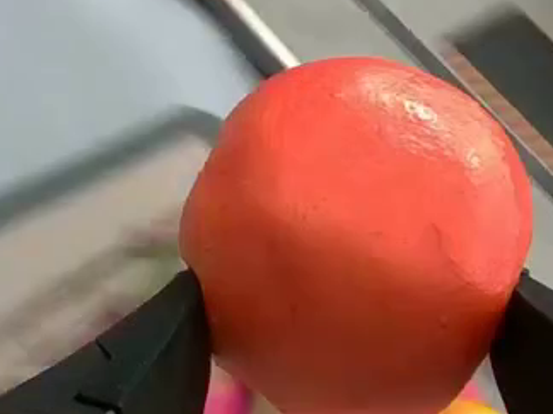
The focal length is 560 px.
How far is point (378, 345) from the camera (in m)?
0.083
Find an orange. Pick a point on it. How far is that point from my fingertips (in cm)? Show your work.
Where the fingertips would meet: at (365, 299), depth: about 10.9 cm
Orange: at (357, 212), depth: about 8.2 cm
Forward = object depth - fingertip depth = 8.2 - 10.9 = -2.7 cm
Right of the fingertips: about -0.4 cm
Down from the fingertips: about -1.7 cm
Total distance = sqrt(forward^2 + right^2 + down^2) = sqrt((-2.7)^2 + (-0.4)^2 + (-1.7)^2) = 3.2 cm
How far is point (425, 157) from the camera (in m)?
0.086
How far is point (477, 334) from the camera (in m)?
0.088
